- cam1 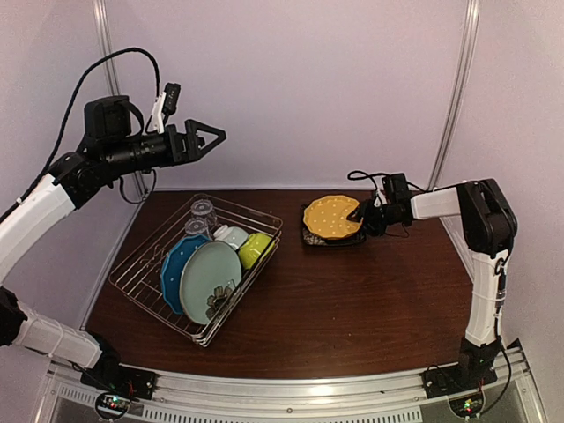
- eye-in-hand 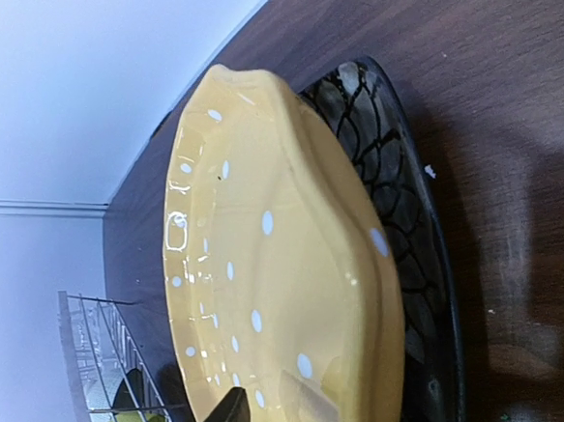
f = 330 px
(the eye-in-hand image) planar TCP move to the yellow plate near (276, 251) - left: 13 mm, up: 34 mm
